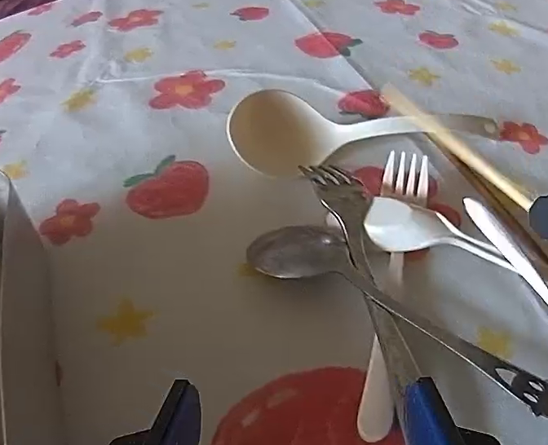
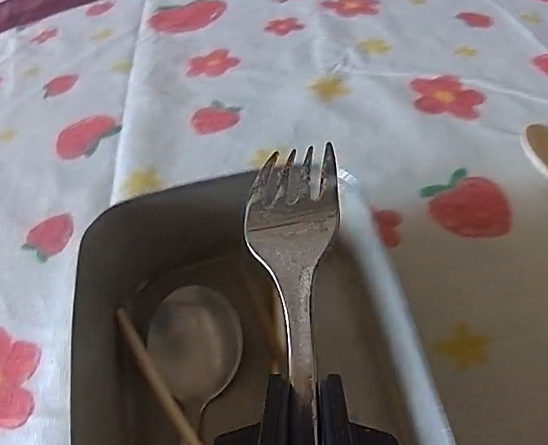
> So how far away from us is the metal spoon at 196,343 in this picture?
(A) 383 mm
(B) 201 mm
(B)
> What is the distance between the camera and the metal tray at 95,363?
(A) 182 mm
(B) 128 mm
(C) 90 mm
(A)
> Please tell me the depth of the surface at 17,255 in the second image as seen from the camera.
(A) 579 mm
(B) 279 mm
(B)
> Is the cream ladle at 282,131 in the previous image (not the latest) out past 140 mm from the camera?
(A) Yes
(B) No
(A)
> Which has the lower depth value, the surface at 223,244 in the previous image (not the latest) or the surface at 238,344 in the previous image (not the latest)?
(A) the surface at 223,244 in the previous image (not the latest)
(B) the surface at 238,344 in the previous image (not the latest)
(B)
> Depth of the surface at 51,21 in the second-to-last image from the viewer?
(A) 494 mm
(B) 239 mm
(A)
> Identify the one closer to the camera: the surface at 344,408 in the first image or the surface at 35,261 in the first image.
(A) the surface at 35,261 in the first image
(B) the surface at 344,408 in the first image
(B)
